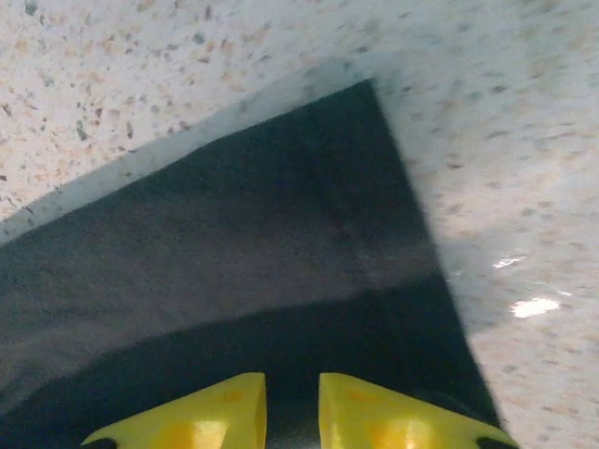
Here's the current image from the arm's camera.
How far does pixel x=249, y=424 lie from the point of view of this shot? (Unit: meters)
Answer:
0.07m.
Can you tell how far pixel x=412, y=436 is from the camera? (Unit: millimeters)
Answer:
70mm.
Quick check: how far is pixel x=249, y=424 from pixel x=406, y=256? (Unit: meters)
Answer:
0.08m.
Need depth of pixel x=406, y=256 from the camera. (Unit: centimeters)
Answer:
13cm.
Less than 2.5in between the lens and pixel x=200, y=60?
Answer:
No.
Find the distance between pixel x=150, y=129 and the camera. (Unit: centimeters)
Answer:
13cm.
